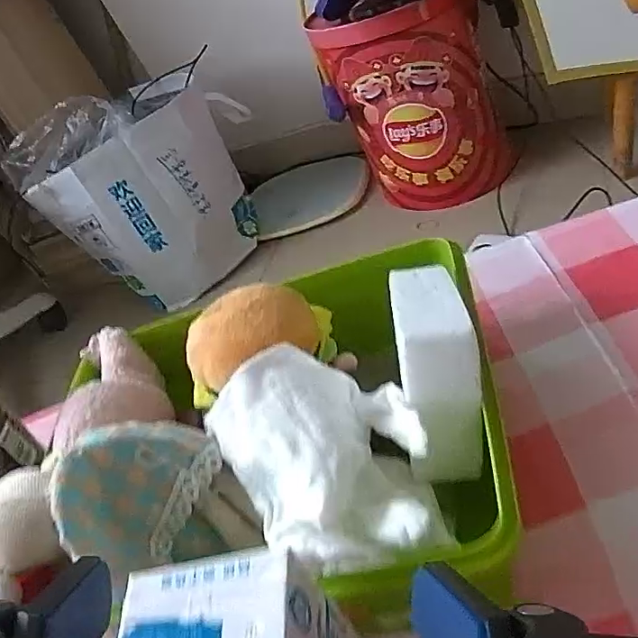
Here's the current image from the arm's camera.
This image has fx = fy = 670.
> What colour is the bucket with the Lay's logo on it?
The bucket is red.
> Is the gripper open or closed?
open
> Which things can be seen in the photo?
bin, plush toys, white cloth, foam block, box, paper bag, snack bucket, checked tablecloth
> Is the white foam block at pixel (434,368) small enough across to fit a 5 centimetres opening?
Yep
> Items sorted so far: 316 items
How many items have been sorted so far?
So far, 316 items have been sorted.
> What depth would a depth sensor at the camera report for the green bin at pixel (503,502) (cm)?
22.9 centimetres
